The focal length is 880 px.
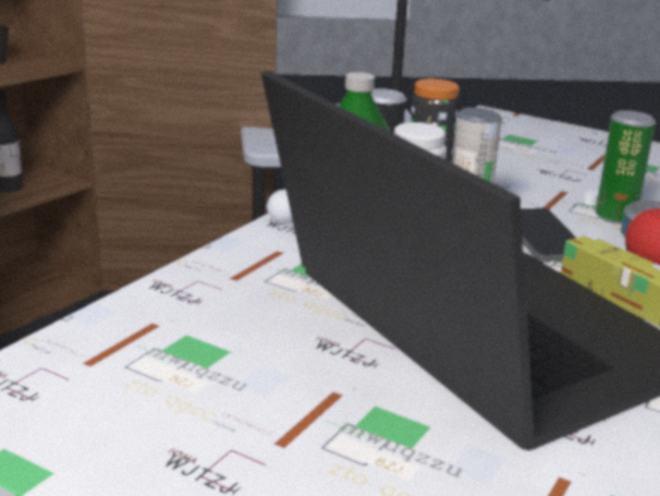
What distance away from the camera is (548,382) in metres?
0.73

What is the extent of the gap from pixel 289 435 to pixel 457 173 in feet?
0.79

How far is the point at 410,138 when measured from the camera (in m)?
0.98

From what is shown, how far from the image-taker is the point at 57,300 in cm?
223.4

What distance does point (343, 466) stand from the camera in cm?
64.4

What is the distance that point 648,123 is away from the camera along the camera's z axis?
3.380 ft

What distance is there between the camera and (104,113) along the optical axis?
2106mm

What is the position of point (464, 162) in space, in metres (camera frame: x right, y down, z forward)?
(0.159, -0.100, 1.030)

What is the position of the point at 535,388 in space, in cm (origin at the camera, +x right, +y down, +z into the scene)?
(16.9, 11.6, 72.0)

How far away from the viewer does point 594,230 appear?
3.494 feet

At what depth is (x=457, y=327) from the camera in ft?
2.22

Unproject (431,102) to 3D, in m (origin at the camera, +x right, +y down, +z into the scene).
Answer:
(0.134, -0.191, 1.151)

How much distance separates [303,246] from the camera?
0.90 meters
